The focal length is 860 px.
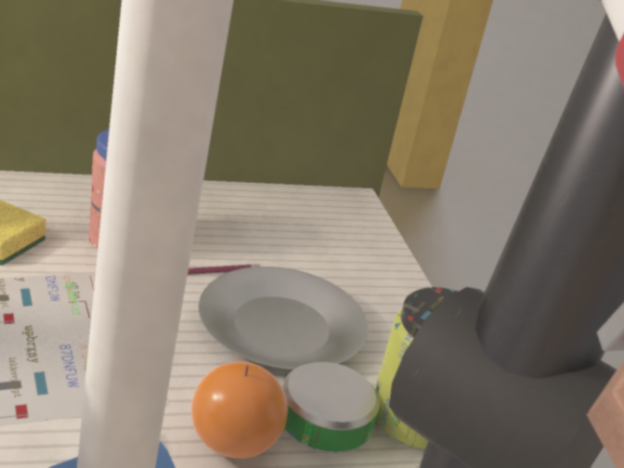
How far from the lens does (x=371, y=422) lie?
0.730m

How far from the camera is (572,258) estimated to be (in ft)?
1.617

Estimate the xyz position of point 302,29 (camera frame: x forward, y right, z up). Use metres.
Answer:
(1.037, -0.012, 0.246)

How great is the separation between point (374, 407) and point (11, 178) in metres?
0.552

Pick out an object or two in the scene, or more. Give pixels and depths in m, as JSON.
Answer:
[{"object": "plate", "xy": [282, 317], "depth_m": 0.878}, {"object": "can", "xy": [330, 407], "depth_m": 0.725}]

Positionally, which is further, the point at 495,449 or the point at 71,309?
the point at 71,309

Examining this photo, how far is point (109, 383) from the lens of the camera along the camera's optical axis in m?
0.453

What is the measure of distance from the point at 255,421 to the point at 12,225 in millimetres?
384

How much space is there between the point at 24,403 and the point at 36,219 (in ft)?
0.844

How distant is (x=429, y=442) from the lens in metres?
0.588

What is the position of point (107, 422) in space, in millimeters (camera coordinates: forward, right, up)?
(468, -112, -103)

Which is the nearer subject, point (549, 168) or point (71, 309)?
point (549, 168)

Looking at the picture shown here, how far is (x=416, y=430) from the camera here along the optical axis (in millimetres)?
578

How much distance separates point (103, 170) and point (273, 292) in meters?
0.216

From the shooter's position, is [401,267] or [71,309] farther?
[401,267]

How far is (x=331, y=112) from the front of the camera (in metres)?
1.105

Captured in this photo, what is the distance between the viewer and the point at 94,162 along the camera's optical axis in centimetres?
88.3

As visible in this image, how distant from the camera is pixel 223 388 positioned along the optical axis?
0.672 metres
